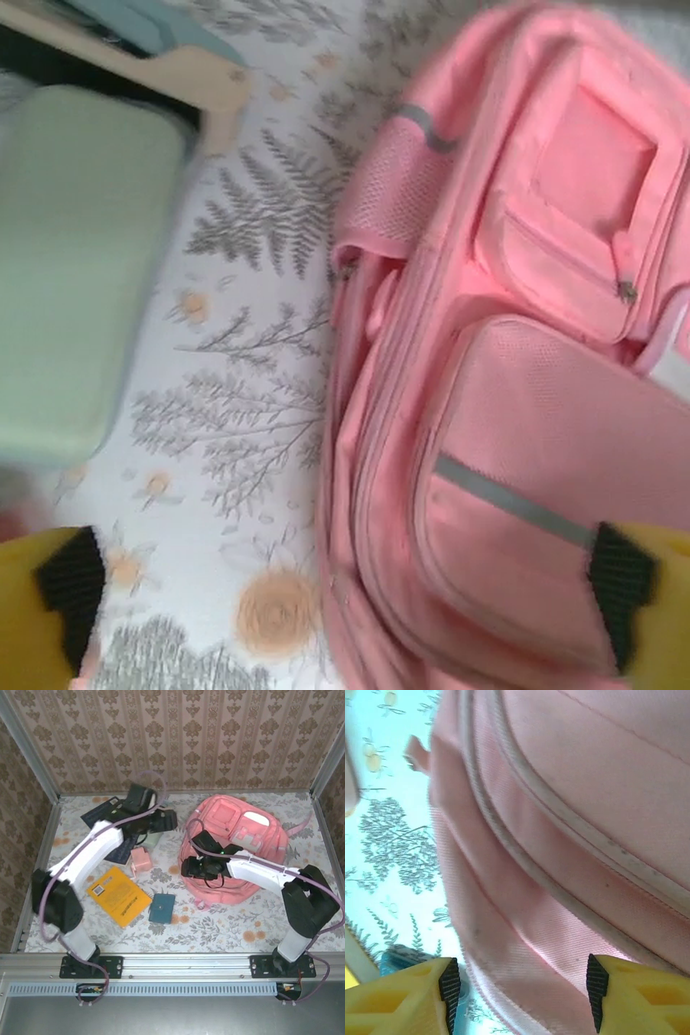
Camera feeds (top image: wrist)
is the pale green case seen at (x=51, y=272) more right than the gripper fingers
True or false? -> False.
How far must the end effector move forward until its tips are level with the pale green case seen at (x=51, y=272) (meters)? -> 0.153 m.
